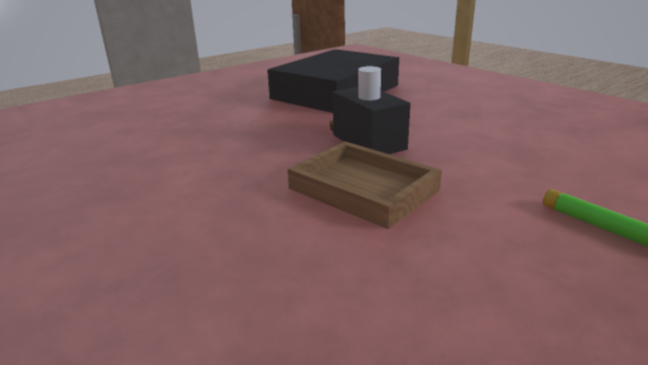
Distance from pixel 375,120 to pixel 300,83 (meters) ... 0.18
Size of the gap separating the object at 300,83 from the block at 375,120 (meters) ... 0.06
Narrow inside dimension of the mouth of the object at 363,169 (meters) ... 0.06
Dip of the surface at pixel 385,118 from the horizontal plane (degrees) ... 90
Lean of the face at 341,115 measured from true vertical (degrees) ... 0
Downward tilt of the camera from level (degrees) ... 27
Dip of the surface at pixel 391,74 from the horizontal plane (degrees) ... 90
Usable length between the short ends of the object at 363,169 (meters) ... 0.09
